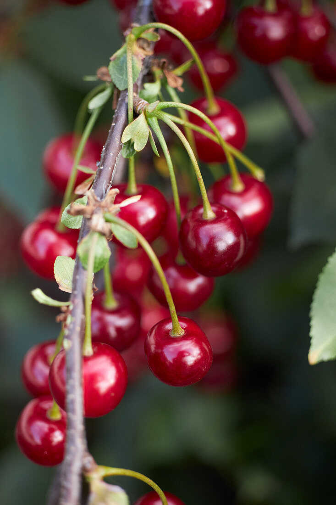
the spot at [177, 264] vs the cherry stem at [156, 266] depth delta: 5.8 cm
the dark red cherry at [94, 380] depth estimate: 18.7 cm
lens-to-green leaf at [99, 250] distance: 17.4 cm
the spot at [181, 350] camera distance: 19.3 cm
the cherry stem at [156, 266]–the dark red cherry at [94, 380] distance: 3.4 cm
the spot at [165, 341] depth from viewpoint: 19.5 cm
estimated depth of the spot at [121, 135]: 19.6 cm
